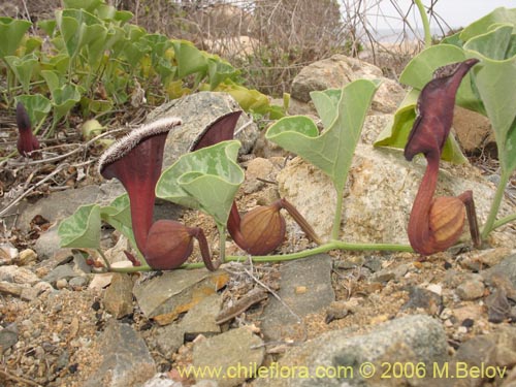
Input: I'm about to grab the curved flower tube @ 431,141. How wide is it?
Output: A grasp on the curved flower tube @ 431,141 requires a jaw opening of about 3.4 centimetres.
Input: Give me the longest visible dimension of the curved flower tube @ 431,141.
Output: End to end, the curved flower tube @ 431,141 spans about 8.4 centimetres.
Input: i need the depth for the rock @ 344,76
Output: The rock @ 344,76 is at a depth of 77.2 centimetres.
